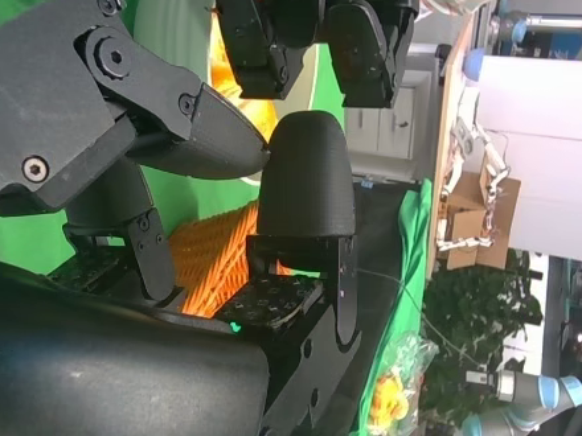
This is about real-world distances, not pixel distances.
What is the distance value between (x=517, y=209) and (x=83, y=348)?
2708 mm

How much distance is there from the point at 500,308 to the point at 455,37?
2.83 m

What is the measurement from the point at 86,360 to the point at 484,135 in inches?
93.53

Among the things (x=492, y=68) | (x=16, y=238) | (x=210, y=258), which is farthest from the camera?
(x=492, y=68)

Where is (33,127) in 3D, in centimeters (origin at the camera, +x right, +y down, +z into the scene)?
(-5.1, -1.8, 10.1)

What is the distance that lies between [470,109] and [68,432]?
2302mm

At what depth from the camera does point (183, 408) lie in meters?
0.09

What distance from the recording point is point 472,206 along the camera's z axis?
2273 mm

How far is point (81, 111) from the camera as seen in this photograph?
110mm

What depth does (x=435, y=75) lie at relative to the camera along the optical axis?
6.781ft

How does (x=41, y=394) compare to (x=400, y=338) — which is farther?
(x=400, y=338)

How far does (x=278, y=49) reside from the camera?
265mm

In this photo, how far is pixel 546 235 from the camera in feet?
8.46

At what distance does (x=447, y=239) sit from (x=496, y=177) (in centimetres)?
34.5

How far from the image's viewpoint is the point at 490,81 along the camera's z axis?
2.22 metres

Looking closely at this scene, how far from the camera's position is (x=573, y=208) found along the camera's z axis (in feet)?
8.04

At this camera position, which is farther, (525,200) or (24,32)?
(525,200)

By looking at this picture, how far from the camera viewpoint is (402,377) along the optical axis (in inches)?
43.80

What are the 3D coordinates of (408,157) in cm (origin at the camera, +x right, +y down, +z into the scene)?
(51.3, -26.3, 229.8)

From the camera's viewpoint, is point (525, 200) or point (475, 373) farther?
point (525, 200)

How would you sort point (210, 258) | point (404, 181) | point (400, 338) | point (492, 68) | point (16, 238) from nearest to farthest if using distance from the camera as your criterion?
point (16, 238) < point (210, 258) < point (400, 338) < point (404, 181) < point (492, 68)

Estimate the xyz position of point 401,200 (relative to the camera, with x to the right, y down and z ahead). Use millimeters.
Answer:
(287, -46, 1361)

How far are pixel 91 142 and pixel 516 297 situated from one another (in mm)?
4740
